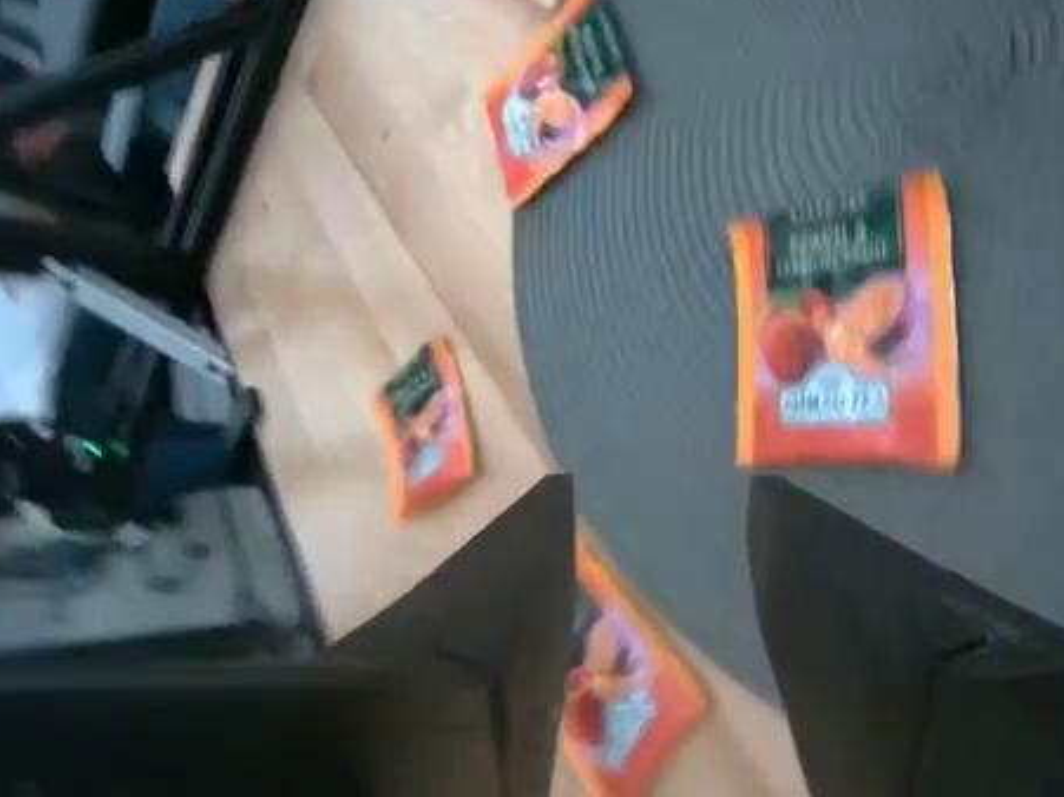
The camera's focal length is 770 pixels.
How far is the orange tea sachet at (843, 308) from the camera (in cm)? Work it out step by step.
Real span ≈ 7.4 cm
Endpoints: (840, 201), (849, 460)
Span in pixels = √((849 - 840)² + (460 - 201)²) = 259 px
Distance from the camera = focal length · real span / span in pixels = 770 · 7.4 / 259 = 22.0 cm
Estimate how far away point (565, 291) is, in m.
0.304
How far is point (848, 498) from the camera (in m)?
0.212
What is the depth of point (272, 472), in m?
0.495
